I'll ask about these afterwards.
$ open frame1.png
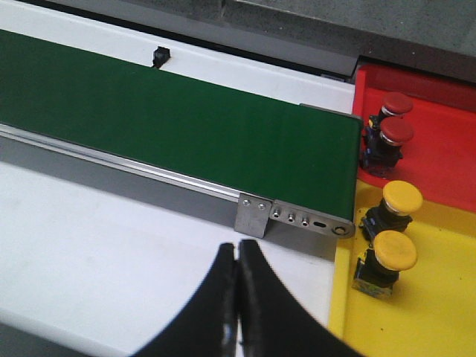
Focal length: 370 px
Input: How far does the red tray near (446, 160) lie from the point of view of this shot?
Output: Looking through the camera, the red tray near (446, 160) is about 19.6 inches away.
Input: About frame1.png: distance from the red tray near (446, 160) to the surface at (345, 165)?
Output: The distance of the red tray near (446, 160) from the surface at (345, 165) is about 8.0 inches.
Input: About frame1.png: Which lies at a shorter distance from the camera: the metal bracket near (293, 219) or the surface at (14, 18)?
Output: Looking at the metal bracket near (293, 219) and the surface at (14, 18), what sits nearer the lens is the metal bracket near (293, 219).
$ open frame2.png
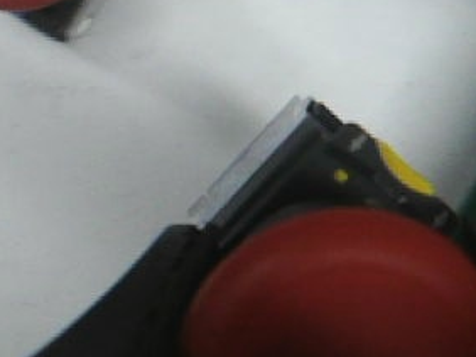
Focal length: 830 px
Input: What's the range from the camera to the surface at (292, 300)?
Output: The surface at (292, 300) lies at roughly 3.7 inches from the camera.
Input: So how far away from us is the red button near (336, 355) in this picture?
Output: Looking through the camera, the red button near (336, 355) is about 3.7 inches away.
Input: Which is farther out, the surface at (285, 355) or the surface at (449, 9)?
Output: Of the surface at (285, 355) and the surface at (449, 9), the one farther from the camera is the surface at (449, 9).
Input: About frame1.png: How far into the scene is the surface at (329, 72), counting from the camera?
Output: The depth of the surface at (329, 72) is 23.8 inches.
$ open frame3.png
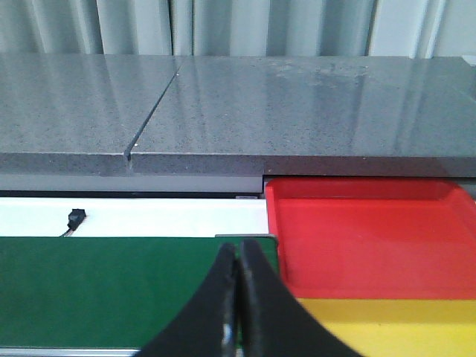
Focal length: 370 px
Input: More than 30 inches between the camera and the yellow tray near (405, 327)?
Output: nope
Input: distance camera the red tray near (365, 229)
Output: Along the camera's viewing axis, the red tray near (365, 229) is 22.3 inches out.
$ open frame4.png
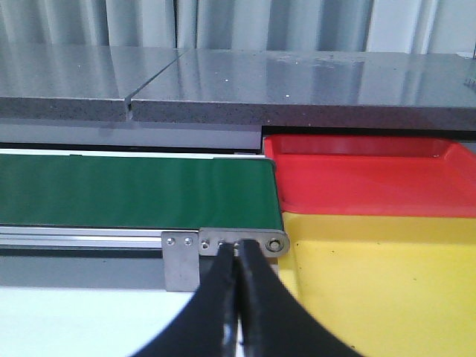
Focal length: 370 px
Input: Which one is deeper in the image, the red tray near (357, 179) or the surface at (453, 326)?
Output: Of the surface at (453, 326) and the red tray near (357, 179), the camera is farther from the red tray near (357, 179).
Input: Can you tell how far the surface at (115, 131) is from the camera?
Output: The surface at (115, 131) sits 25.3 inches from the camera.
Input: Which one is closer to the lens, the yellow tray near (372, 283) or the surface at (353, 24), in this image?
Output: Of the yellow tray near (372, 283) and the surface at (353, 24), the shallower in depth is the yellow tray near (372, 283).
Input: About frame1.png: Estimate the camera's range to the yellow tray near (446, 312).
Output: The z-distance from the camera to the yellow tray near (446, 312) is 14.2 inches.
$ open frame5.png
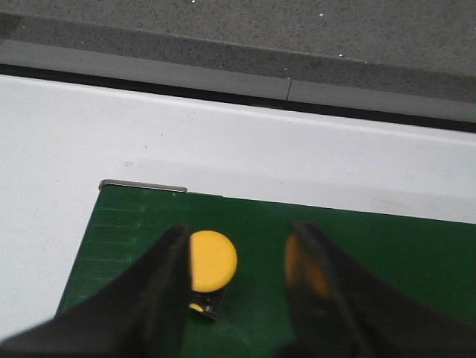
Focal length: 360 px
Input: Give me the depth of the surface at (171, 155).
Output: Measured from the camera, the surface at (171, 155) is 17.1 inches away.
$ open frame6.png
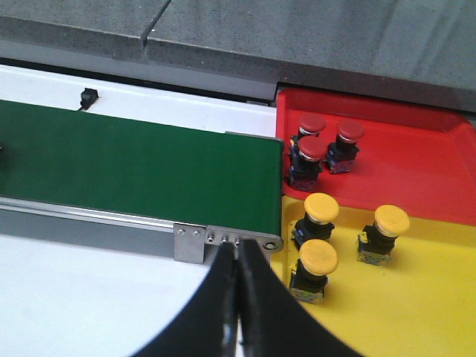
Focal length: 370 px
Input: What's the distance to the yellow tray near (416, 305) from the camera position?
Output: The z-distance from the camera to the yellow tray near (416, 305) is 16.0 inches.
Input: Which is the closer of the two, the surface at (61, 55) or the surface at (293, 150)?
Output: Comparing how far the surface at (61, 55) and the surface at (293, 150) are from the camera, the nearer is the surface at (293, 150).
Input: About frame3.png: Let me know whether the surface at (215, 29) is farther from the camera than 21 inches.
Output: yep
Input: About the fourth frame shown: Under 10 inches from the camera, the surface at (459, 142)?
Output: nope
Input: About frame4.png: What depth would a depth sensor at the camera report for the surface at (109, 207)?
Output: The surface at (109, 207) appears at a camera distance of 14.0 inches.
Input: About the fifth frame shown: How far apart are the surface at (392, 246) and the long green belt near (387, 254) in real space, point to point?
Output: The actual distance between the surface at (392, 246) and the long green belt near (387, 254) is close to 0.4 inches.
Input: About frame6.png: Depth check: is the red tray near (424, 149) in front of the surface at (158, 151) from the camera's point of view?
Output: nope
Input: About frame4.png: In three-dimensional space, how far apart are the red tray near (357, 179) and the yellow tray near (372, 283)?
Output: Taking depth into account, the red tray near (357, 179) and the yellow tray near (372, 283) are 8.9 inches apart.
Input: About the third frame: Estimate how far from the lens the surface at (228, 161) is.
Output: Looking through the camera, the surface at (228, 161) is about 23.5 inches away.
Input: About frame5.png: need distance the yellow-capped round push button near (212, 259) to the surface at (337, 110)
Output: The distance of the yellow-capped round push button near (212, 259) from the surface at (337, 110) is about 12.7 inches.
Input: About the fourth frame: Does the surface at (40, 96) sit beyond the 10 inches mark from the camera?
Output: yep
